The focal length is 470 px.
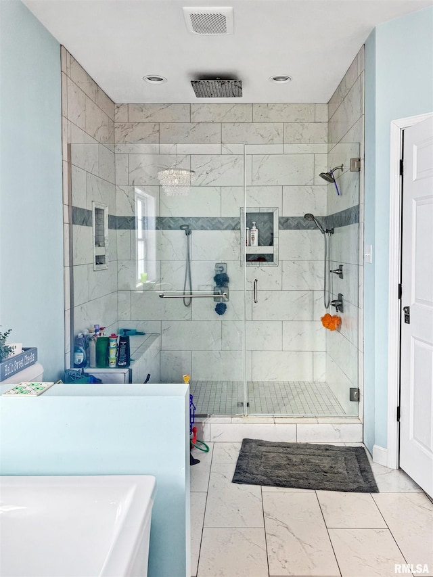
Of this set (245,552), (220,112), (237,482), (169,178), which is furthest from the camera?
(220,112)

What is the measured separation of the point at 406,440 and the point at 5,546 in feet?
7.36

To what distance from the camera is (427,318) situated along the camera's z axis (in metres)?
2.51

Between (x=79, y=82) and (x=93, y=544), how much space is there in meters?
3.15

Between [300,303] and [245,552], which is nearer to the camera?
[245,552]

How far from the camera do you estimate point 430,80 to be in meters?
2.70

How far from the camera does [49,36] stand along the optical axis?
290cm

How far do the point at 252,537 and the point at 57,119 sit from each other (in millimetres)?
2713

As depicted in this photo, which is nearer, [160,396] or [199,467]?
[160,396]

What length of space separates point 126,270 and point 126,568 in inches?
98.4

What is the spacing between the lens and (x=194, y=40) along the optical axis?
9.88 ft

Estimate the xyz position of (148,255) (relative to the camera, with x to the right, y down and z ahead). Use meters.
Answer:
(-0.49, -0.24, 3.36)

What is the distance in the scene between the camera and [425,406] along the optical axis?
8.36ft

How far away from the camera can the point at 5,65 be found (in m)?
2.38

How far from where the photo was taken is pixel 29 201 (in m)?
2.64

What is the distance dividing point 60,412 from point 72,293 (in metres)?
1.86

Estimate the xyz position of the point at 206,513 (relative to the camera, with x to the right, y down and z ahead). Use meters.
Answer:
(-0.05, 1.15, 2.40)

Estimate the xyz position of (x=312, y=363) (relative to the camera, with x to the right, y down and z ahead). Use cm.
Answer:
(80, 63, 394)

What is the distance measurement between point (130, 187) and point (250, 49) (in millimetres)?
1230

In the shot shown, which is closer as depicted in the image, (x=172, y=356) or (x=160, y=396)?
(x=160, y=396)

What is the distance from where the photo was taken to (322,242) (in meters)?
3.84

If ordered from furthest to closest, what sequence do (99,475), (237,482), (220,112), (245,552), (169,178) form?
(220,112) > (169,178) > (237,482) > (245,552) > (99,475)

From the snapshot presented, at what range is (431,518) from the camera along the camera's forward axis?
2312 millimetres
